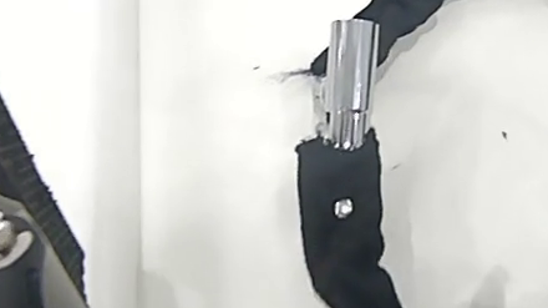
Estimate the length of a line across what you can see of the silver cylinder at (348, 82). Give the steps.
Real size: about 4.8 cm
Opposite edges: (339, 147), (357, 20)
Size in the image = sqrt((357 - 339)^2 + (147 - 20)^2) = 128 px
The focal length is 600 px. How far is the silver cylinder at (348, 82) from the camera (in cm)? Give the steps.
Distance = focal length * real size / size in the image = 600 * 4.8 / 128 = 22.5 cm
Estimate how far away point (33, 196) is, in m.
0.099
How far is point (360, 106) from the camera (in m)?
0.220
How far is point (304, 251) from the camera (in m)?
0.211
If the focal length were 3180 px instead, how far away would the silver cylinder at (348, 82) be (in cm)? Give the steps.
Distance = focal length * real size / size in the image = 3180 * 4.8 / 128 = 119.2 cm
